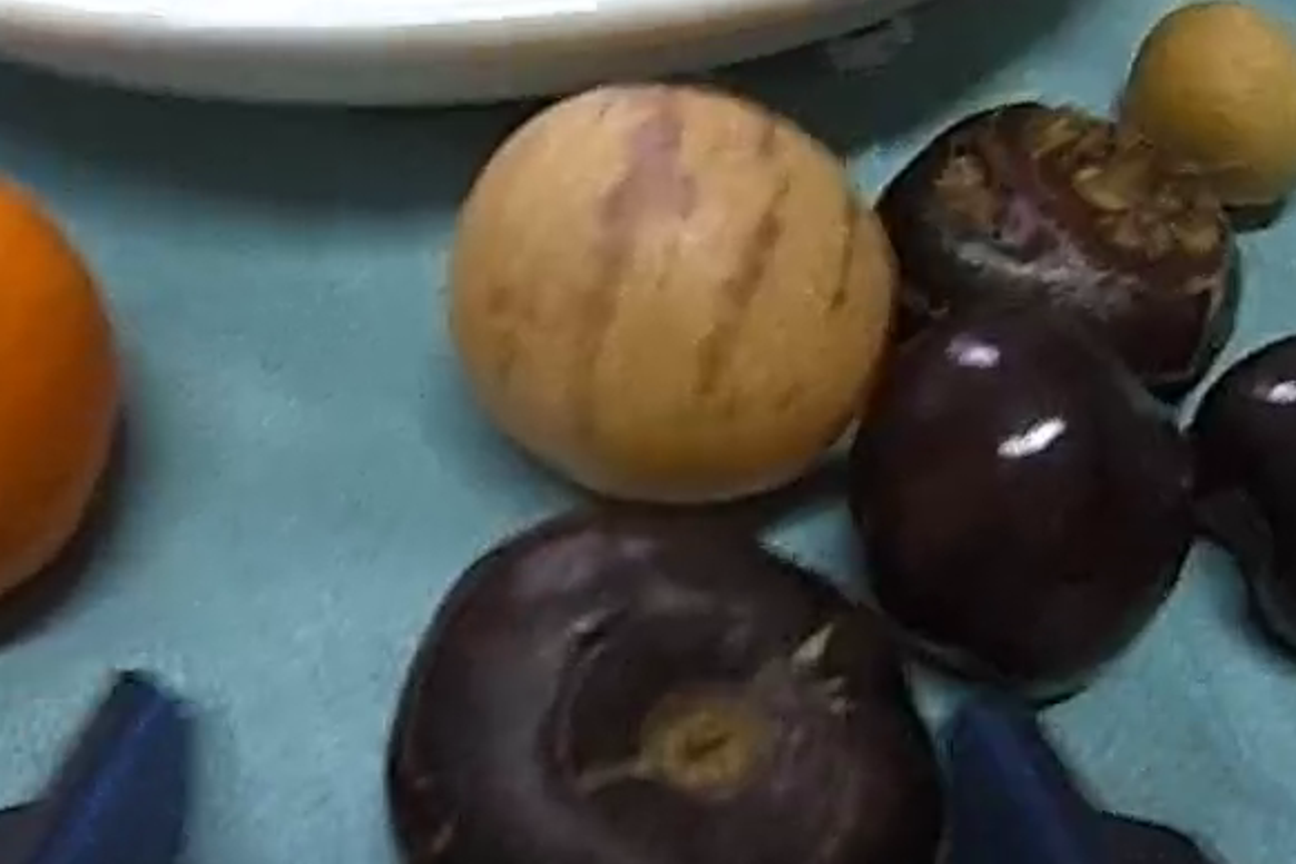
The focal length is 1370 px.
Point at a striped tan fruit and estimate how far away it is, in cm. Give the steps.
Pixel: (669, 295)
Edges: (449, 267), (889, 322)
Apparent size = sqrt((889 - 449)**2 + (322 - 267)**2) = 443 px
Real size ~ 4.0 cm
Depth = focal length * real size / apparent size = 1370 * 4.0 / 443 = 12.4 cm
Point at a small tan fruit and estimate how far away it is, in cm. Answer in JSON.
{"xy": [1225, 105], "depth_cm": 15.4}
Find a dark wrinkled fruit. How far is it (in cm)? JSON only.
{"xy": [664, 807], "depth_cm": 9.9}
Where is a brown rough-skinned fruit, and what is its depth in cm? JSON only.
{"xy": [1065, 239], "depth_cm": 13.3}
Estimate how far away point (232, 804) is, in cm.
11.6
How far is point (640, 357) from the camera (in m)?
0.117
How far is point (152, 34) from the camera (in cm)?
13.0
